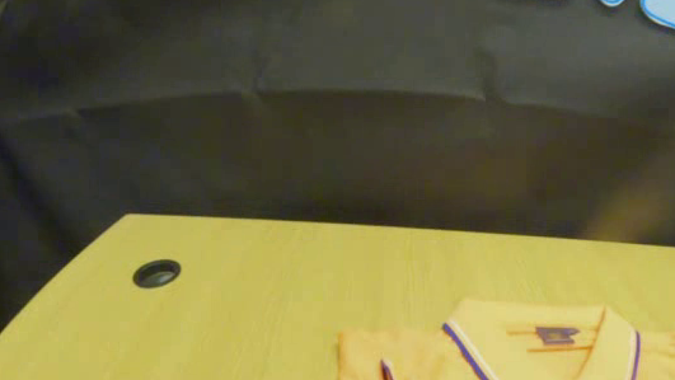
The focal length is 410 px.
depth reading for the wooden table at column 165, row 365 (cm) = 29.9
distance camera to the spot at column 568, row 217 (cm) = 52.9
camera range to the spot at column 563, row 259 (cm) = 45.4
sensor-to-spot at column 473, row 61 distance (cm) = 49.9
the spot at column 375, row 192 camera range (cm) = 57.6
